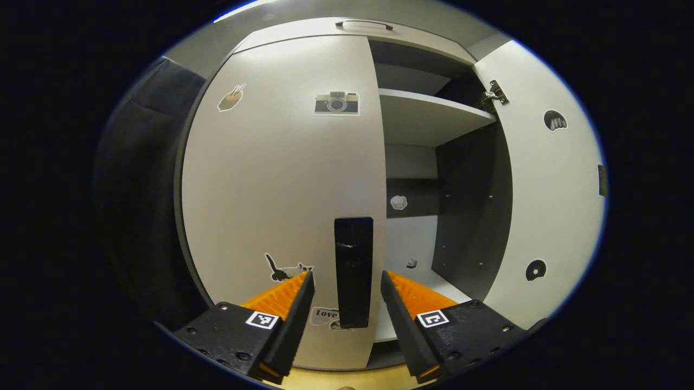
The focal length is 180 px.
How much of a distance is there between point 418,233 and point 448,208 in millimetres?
118

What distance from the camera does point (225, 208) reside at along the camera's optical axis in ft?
0.517

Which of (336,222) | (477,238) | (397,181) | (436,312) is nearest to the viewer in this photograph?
(436,312)

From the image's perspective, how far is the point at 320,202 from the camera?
165 millimetres

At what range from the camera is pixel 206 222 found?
0.156 metres

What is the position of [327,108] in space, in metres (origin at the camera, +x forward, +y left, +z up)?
(0.161, 0.020, 0.107)

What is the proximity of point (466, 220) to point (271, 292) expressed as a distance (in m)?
0.419

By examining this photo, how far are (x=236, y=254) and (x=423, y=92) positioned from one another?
0.595 metres

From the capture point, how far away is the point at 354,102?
0.162m

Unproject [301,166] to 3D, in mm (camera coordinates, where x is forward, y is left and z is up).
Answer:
(162, 44, 34)

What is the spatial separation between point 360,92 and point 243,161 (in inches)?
6.12

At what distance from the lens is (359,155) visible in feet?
0.543

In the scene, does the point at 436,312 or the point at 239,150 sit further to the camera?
the point at 239,150

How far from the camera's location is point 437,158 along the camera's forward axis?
0.450 metres

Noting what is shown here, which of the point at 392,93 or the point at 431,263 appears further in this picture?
the point at 431,263

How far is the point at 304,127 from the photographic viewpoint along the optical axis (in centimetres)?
16.0

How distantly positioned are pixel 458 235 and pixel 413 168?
0.784 ft

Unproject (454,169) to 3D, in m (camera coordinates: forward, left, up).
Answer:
(0.380, -0.280, 0.080)

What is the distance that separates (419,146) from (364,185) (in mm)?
374

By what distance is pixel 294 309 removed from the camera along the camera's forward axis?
0.272ft

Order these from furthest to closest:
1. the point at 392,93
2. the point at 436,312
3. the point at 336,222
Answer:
1. the point at 392,93
2. the point at 336,222
3. the point at 436,312

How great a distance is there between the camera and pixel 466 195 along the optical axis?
34.1 cm

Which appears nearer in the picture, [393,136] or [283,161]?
[283,161]
